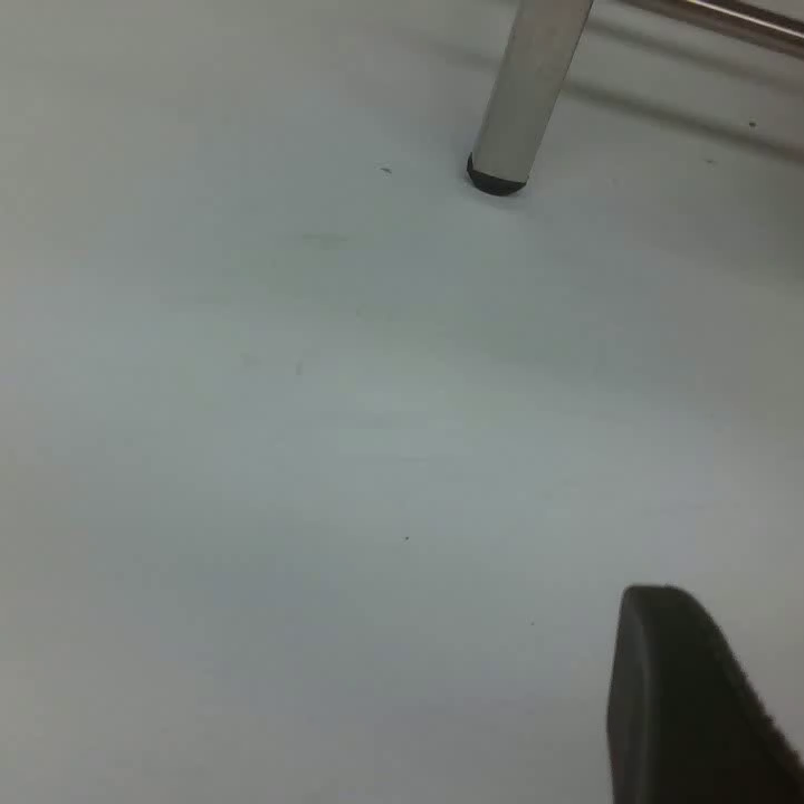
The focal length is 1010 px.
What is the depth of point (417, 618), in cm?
22.6
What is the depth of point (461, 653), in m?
0.223
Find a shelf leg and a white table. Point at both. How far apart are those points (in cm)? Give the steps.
Shelf leg: at (520, 99), depth ≈ 32.2 cm
White table: at (161, 446), depth ≈ 24.2 cm
Gap across the image ≈ 14.5 cm
Depth gap = 32.2 − 24.2 = 8.0 cm
Straight-line distance = √(gap across the image² + depth gap²) = √(14.5² + 8.0²) = 16.6 cm
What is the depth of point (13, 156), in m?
0.300
